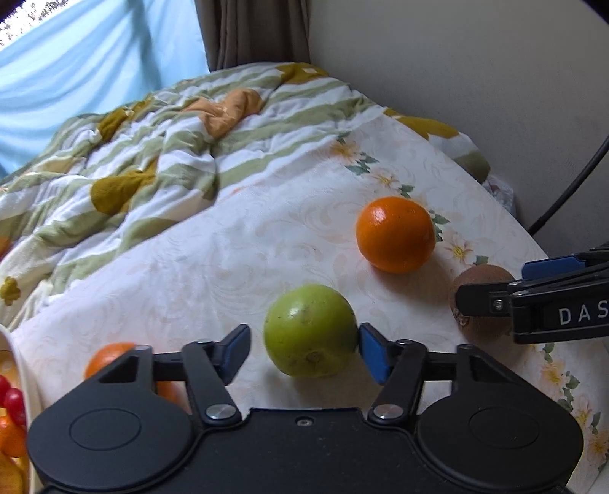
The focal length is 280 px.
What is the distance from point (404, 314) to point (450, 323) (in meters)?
0.035

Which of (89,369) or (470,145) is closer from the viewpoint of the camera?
(89,369)

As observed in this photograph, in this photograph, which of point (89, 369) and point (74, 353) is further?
point (74, 353)

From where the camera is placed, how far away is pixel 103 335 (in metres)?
0.170

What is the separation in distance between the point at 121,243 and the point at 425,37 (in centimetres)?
87.5

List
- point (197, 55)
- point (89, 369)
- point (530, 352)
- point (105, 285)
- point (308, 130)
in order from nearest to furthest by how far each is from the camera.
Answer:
point (89, 369)
point (530, 352)
point (105, 285)
point (308, 130)
point (197, 55)

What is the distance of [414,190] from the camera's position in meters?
0.247

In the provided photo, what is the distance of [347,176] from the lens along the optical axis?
0.255 metres

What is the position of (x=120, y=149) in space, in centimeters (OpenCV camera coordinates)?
(-51.5, -32.6, 62.2)

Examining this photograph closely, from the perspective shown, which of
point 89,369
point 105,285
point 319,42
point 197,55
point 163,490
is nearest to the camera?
point 163,490

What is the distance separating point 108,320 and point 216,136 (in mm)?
555

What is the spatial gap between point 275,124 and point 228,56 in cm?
66.7

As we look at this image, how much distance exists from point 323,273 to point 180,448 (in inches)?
6.38

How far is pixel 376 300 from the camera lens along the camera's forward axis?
0.188 m

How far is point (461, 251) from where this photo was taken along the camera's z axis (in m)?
0.209

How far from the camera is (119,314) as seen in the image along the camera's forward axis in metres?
0.180

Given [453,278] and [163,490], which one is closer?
[163,490]

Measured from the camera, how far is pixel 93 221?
1.501 ft

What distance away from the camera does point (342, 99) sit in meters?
0.662

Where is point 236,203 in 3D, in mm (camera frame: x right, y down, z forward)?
(-61, -56, 246)

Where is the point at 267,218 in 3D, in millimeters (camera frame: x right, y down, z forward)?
(-31, -39, 228)

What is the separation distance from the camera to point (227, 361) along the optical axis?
105 mm

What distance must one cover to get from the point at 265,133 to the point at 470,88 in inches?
21.58
